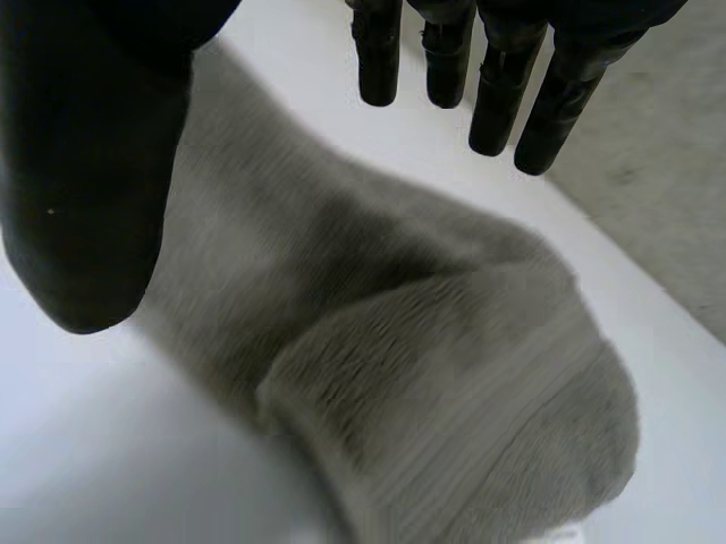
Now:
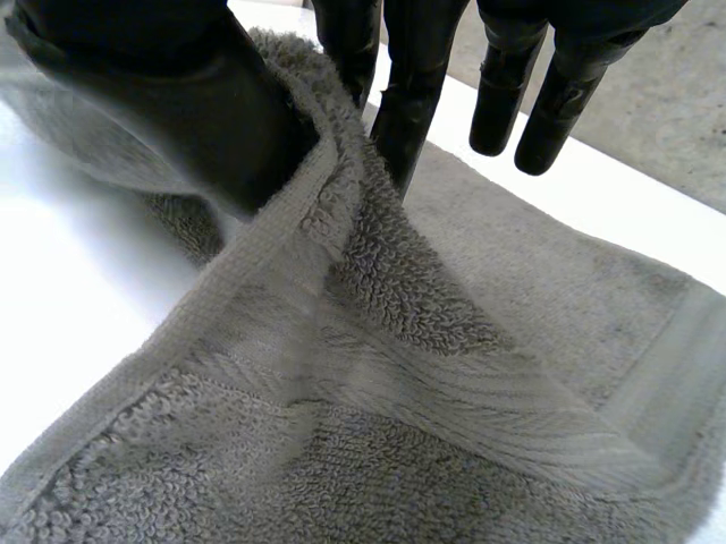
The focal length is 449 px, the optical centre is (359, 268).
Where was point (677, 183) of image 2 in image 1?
[584, 206]
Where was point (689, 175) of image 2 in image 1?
[594, 202]
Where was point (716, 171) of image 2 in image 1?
[615, 204]
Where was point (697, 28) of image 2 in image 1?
[628, 76]
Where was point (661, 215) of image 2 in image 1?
[565, 232]
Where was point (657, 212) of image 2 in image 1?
[562, 229]
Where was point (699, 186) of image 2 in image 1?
[599, 213]
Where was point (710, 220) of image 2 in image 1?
[601, 244]
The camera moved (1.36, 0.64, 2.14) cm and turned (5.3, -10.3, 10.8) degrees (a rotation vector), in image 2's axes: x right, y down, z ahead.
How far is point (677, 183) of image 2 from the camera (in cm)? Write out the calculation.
Match in image 1: (584, 206)
Lens distortion: small
Corrected for the turn = (584, 206) rotated by (-5.3, 10.3, -10.8) degrees = (678, 190)
Disparity in y = 190 - 183 = 7 px, too small to triangulate
Depth ~ 54.8 cm
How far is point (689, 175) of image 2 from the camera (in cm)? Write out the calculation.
Match in image 1: (594, 202)
Lens distortion: small
Corrected for the turn = (594, 202) rotated by (-5.3, 10.3, -10.8) degrees = (688, 183)
Disparity in y = 183 - 175 = 8 px, too small to triangulate
Depth ~ 53.8 cm
